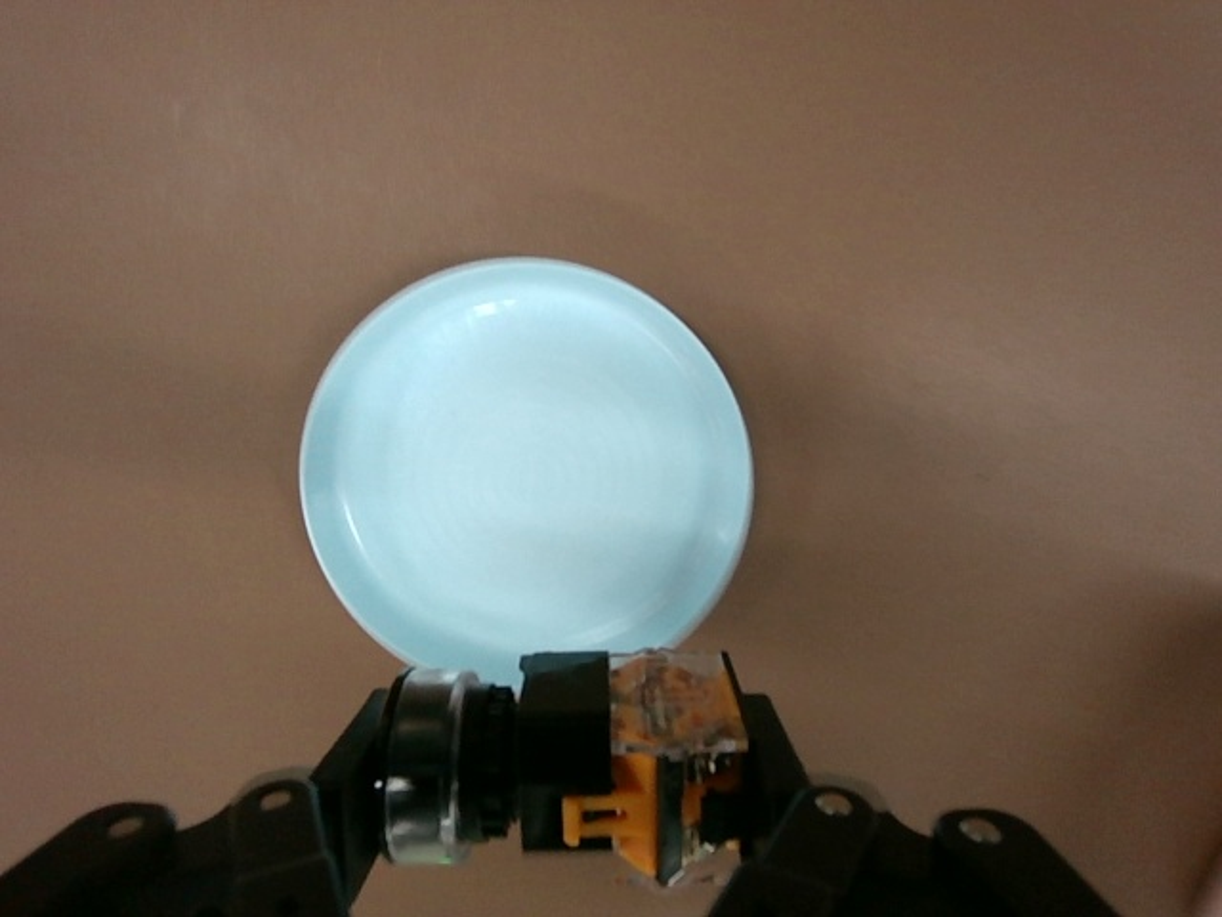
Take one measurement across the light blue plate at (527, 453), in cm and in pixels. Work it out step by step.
Physical span ≈ 18.3 cm
Edges: (307, 518), (739, 413)
Apparent span = √((739 − 307)² + (518 − 413)²) = 445 px
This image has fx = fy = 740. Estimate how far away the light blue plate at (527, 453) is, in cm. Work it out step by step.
Depth = focal length × physical span ÷ apparent span = 740 × 18.3 ÷ 445 = 30.4 cm
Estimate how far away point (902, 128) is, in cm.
29.9
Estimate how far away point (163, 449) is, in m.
0.311
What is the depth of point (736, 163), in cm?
29.8
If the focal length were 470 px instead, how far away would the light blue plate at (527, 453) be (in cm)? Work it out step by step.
Depth = focal length × physical span ÷ apparent span = 470 × 18.3 ÷ 445 = 19.3 cm
